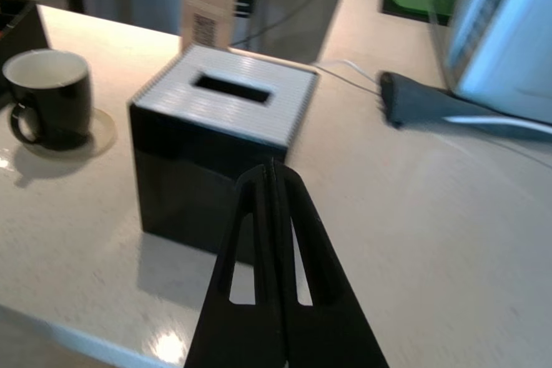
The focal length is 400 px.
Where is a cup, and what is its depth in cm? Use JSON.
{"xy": [50, 97], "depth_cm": 43.3}
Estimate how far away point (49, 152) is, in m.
0.473
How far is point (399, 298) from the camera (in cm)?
37.6
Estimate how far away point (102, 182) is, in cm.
44.5
